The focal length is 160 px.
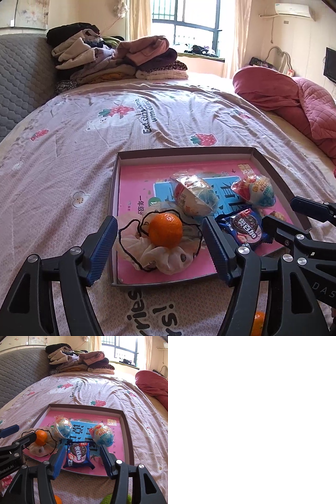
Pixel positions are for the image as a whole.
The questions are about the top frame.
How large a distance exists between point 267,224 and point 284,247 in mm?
106

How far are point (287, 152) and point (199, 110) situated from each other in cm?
32.7

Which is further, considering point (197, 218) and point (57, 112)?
point (57, 112)

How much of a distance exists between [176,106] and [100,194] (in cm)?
41.3

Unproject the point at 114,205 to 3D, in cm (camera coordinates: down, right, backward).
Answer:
(5.2, -7.6, -21.5)

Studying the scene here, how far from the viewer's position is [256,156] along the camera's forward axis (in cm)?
32.6

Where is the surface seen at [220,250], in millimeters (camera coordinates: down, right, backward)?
(46, 30, -78)

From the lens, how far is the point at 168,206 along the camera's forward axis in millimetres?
197

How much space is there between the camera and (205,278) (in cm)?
13.6

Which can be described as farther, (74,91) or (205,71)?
(205,71)

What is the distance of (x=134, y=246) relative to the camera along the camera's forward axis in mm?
137

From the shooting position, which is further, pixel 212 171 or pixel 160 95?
pixel 160 95

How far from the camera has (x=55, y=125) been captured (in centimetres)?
40.9

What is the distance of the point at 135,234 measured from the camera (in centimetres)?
15.5

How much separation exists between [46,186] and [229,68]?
3.03 meters

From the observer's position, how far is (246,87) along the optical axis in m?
0.70

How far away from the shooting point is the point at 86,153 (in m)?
0.32
